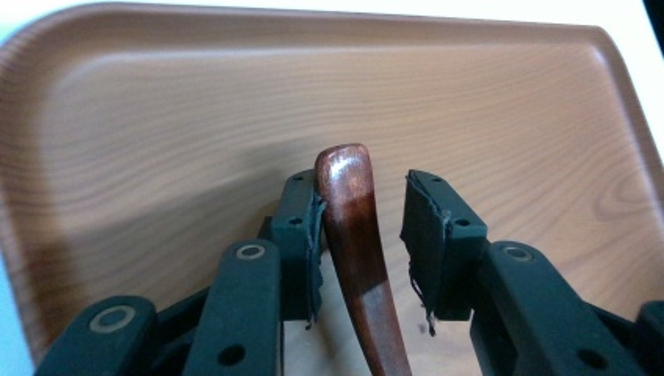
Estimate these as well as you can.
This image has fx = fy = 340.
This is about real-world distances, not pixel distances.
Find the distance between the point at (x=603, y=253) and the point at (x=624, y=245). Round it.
Roughly 3 centimetres.
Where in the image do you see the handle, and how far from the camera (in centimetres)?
(x=353, y=227), 9 centimetres
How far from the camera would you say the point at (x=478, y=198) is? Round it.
Roughly 16 centimetres.
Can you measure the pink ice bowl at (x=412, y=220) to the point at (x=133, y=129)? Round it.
Pink ice bowl not found.
